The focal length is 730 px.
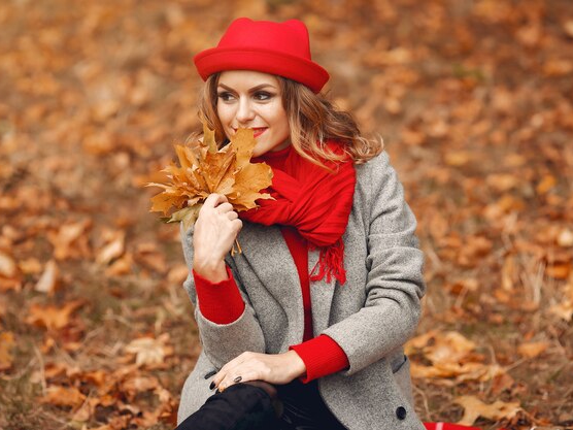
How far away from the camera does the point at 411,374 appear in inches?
127

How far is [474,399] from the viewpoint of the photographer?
9.57ft

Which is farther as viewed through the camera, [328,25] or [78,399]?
[328,25]

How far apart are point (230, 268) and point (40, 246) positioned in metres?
2.46

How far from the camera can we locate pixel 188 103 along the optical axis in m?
6.01

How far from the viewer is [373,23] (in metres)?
6.79

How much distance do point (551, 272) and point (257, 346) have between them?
207 cm

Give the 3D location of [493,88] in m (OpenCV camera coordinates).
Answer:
(1.64, -1.01, 5.78)

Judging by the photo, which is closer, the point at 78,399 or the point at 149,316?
the point at 78,399

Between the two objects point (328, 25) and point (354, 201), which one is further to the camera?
point (328, 25)

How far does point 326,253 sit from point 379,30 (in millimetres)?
4822

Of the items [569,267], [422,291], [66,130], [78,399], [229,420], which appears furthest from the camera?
[66,130]

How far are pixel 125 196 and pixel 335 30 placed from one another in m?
2.74

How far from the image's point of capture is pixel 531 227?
4.29m

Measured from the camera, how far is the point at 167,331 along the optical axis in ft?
11.9

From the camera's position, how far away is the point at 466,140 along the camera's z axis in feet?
17.6

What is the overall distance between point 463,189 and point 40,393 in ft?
9.72

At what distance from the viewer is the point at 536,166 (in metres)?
4.96

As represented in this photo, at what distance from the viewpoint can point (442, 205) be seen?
4702mm

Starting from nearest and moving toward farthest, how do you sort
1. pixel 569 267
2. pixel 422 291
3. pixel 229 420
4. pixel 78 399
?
pixel 229 420 → pixel 422 291 → pixel 78 399 → pixel 569 267

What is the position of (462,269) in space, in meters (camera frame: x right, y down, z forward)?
(0.97, 0.30, 4.01)

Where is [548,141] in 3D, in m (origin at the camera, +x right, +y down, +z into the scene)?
(1.87, -0.52, 5.20)

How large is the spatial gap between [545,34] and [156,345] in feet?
15.1
